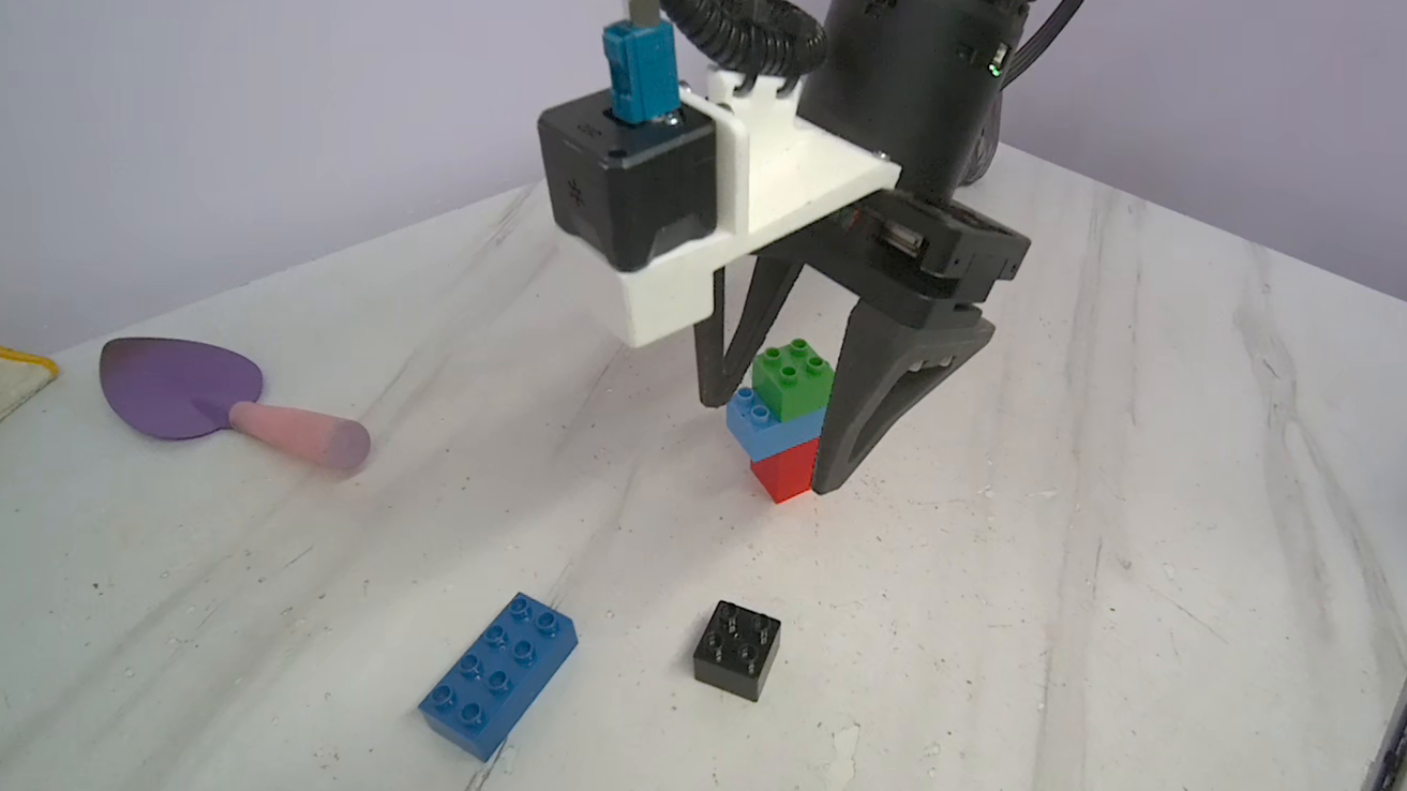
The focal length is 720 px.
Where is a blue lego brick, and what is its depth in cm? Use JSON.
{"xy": [492, 685], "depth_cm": 31.3}
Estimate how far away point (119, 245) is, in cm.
49.8
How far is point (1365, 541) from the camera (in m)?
0.419
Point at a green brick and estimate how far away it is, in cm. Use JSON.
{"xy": [792, 376], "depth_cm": 37.1}
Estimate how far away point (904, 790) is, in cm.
31.1
